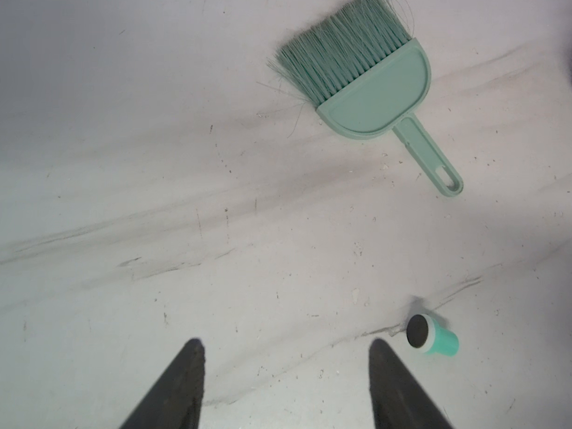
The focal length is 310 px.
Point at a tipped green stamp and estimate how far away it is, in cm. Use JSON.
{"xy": [432, 337], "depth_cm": 23.3}
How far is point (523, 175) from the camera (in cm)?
29.7
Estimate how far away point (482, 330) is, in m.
0.264
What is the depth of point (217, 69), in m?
0.283
